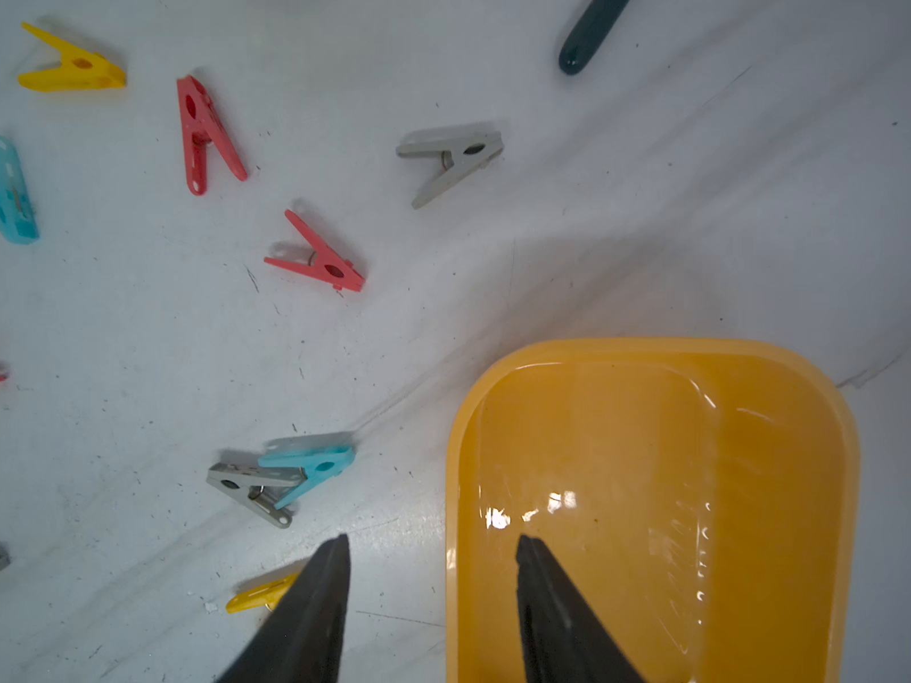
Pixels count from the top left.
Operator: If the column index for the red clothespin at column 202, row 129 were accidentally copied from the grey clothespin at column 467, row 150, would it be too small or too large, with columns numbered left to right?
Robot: Too large.
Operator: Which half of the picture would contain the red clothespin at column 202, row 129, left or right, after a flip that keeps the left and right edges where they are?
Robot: Left.
